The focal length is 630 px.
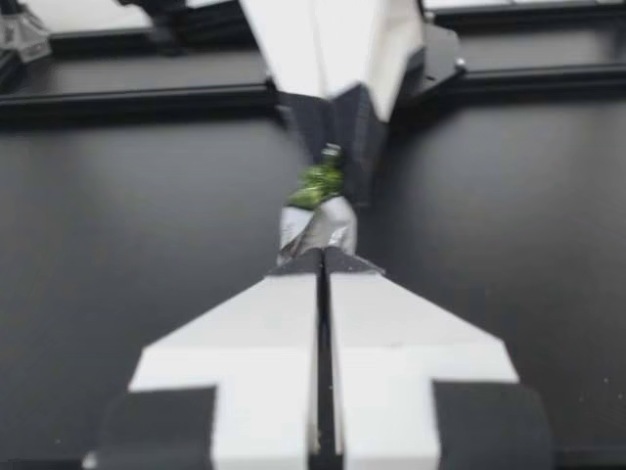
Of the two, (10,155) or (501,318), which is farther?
(10,155)

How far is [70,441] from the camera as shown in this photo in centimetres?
34.7

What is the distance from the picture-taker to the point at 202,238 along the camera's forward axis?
0.474m

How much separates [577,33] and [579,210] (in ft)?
1.051

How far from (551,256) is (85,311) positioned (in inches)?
12.58

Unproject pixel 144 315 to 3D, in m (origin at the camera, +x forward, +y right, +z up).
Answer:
(0.417, -0.126, -0.056)

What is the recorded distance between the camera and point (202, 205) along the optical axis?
507 mm

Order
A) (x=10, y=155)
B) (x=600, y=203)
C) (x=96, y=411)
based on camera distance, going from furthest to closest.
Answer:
(x=10, y=155) > (x=600, y=203) > (x=96, y=411)

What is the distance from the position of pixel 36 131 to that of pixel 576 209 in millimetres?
513

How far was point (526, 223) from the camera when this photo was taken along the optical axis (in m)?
0.455

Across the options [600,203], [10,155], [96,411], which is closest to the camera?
[96,411]

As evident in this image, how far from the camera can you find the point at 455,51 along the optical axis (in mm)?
632

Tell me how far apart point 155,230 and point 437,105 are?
11.40 inches

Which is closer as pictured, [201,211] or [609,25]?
[201,211]

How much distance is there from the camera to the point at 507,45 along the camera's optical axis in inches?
26.85

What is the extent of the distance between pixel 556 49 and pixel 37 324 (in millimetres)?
563

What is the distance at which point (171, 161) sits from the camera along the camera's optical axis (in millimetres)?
563

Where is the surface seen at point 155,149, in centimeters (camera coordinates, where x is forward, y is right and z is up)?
(58.1, -16.5, 7.7)

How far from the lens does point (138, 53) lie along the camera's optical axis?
2.484ft

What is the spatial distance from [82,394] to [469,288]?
24.9cm

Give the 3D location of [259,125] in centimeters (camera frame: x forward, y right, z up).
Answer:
(59.8, -6.9, 10.1)

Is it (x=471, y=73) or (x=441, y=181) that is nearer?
(x=441, y=181)

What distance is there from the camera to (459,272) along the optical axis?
16.63 inches
